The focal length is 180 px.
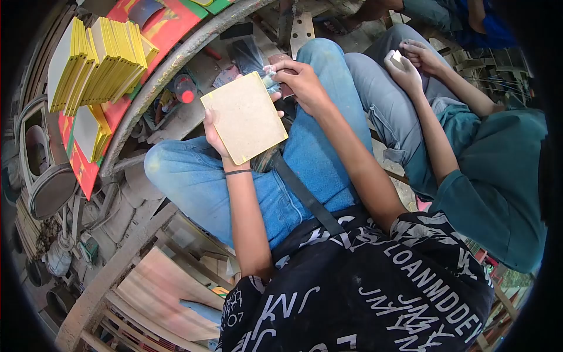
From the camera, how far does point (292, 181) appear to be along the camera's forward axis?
356 mm

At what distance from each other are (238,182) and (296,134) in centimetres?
14.7

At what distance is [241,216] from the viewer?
330mm

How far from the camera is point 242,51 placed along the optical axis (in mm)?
495

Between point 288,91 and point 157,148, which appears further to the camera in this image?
point 157,148

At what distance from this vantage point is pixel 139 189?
86.0 cm

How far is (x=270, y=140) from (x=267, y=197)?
0.388 ft

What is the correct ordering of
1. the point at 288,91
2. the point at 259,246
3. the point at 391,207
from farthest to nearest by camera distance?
the point at 259,246
the point at 288,91
the point at 391,207

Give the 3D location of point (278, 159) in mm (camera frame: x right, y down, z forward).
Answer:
(2, -44, 372)

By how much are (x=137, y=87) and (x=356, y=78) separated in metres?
0.51

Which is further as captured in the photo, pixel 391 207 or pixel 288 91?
pixel 288 91

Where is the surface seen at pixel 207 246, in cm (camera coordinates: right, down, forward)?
(-29.1, 27.1, 66.9)

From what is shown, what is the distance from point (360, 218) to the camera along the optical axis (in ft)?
1.02

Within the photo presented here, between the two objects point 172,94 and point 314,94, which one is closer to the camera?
point 314,94

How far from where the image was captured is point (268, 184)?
0.37 metres

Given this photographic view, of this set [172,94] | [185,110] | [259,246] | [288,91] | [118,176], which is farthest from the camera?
[118,176]

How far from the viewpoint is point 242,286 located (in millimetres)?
272

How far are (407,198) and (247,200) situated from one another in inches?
48.06

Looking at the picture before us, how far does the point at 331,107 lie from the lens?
0.898 ft

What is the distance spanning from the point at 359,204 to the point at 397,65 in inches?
14.09

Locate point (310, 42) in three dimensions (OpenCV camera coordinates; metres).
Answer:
(0.071, -0.305, 0.306)

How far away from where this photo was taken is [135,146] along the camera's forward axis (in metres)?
0.74

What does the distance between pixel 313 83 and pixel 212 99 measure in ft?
0.56
